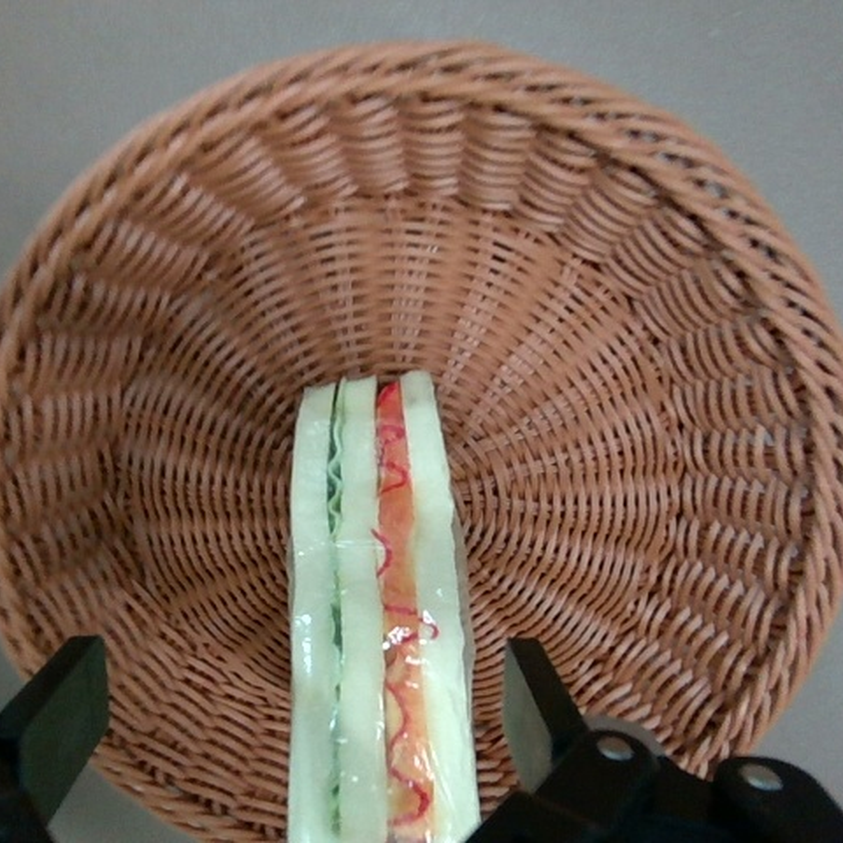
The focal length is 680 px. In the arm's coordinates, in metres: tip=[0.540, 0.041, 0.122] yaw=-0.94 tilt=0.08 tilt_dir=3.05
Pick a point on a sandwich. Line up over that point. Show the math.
Sandwich: pixel (374, 652)
Spot straight below the gripper: (327, 576)
Offset right in the image ≈ 0.015 m
Offset up in the image ≈ -0.016 m
Image right, in the arm's axes = (cos(yaw), sin(yaw)) = (cos(-0.94), sin(-0.94)) = (0.590, -0.808)
Image up, in the arm's axes = (-sin(yaw), cos(yaw)) = (0.808, 0.590)
Move = offset right × image right + offset up × image up = 0.015 × (0.590, -0.808) + (-0.016) × (0.808, 0.590) = (-0.004, -0.022) m
Target = tip + move = (0.540, 0.041) + (-0.004, -0.022) = (0.536, 0.019) m
Length of the move = √((-0.004)² + (-0.022)²) = 0.022 m
Lined up to begin with (within 0.02 m)? 0.022 ≥ 0.02, so no
